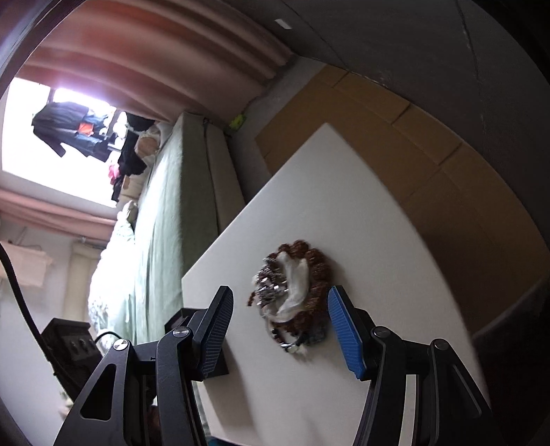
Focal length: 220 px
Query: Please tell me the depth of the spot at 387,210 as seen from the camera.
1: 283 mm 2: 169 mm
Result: 2
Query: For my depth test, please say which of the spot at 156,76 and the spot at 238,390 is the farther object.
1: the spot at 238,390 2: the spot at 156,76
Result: 2
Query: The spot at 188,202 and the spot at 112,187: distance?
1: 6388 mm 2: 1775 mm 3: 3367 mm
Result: 2
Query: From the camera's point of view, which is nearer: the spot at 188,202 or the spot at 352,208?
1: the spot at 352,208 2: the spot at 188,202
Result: 1
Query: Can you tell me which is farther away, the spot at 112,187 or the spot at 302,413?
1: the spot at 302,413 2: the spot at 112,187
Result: 2
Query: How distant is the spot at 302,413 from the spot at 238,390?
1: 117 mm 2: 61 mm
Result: 1
